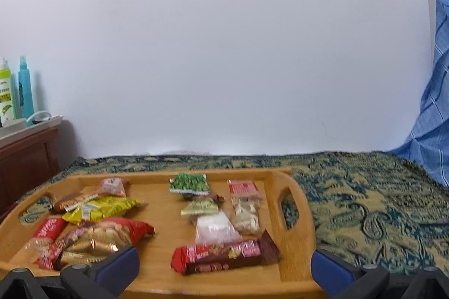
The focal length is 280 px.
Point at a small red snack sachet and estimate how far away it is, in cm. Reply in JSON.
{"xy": [188, 259], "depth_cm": 23.1}
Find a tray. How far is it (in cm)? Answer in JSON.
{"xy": [284, 285], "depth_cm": 19.0}
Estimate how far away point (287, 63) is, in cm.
60.3
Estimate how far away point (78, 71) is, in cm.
62.6
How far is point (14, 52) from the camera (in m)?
0.597
